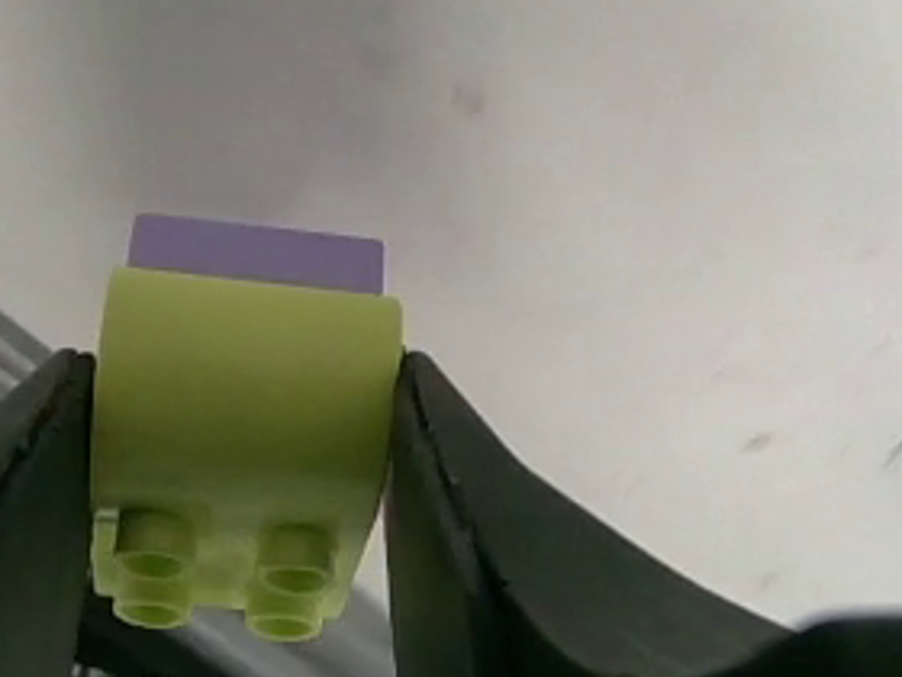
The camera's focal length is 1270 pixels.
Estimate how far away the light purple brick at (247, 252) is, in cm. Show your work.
Actual span ≈ 3.0 cm
Edge pixels: (134, 240), (380, 267)
Span in the image = √((380 - 134)² + (267 - 240)²) = 247 px
Depth = focal length × actual span / span in the image = 1270 × 3.0 / 247 = 15.4 cm
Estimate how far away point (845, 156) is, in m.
0.19
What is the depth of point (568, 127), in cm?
19.4
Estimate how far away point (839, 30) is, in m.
0.17
